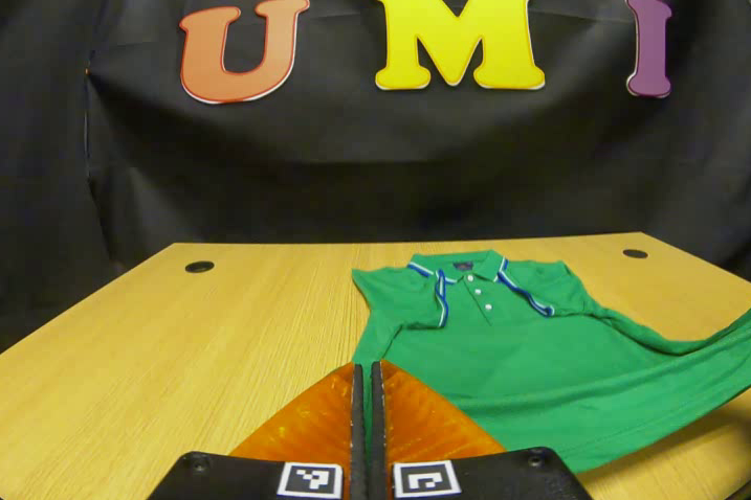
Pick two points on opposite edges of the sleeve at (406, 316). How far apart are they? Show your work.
Real size ≈ 8.4 cm
Edges: (369, 316), (441, 316)
Size in the image = 441 − 369 = 72 px
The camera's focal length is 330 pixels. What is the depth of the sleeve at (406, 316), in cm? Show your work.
Depth = focal length × real size / size in the image = 330 × 8.4 / 72 = 38.5 cm
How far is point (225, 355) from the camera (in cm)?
31.0
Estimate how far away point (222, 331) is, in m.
0.35
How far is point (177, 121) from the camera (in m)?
0.65
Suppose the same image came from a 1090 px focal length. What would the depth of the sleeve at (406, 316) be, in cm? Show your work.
Depth = focal length × real size / size in the image = 1090 × 8.4 / 72 = 127.2 cm
